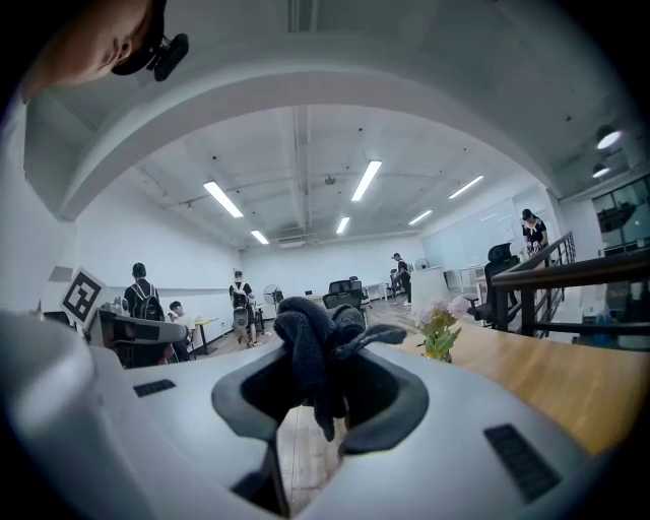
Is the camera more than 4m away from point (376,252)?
Yes.
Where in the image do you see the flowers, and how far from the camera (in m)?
(441,328), 0.33m
